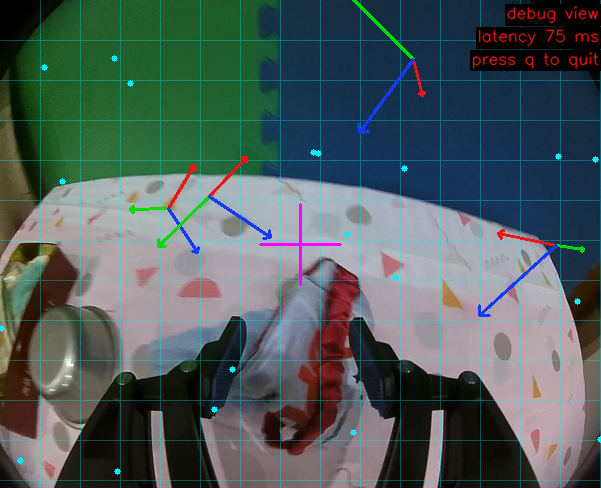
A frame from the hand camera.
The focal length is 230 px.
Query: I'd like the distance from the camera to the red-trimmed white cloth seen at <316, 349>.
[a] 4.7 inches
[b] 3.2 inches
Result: [a]
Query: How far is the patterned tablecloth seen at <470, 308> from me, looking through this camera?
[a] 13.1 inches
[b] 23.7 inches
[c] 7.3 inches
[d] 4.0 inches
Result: [c]
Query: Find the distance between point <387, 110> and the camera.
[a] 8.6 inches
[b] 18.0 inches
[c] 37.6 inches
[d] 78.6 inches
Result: [a]
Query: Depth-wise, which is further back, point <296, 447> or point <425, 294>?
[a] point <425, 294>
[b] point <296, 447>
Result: [a]
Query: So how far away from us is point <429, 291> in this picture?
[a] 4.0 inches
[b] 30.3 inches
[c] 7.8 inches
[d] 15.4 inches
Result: [c]
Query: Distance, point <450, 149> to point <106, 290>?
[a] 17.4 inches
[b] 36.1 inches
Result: [a]
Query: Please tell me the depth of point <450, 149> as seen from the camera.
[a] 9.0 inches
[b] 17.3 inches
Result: [a]
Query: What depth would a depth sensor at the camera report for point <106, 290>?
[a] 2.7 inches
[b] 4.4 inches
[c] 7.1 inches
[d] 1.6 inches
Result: [c]
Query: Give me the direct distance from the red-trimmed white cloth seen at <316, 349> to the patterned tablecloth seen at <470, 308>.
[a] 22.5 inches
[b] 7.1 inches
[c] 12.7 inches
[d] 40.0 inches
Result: [b]
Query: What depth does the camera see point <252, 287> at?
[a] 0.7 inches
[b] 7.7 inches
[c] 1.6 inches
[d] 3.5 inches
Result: [b]
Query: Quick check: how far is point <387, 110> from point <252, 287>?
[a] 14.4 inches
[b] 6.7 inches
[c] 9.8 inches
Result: [c]
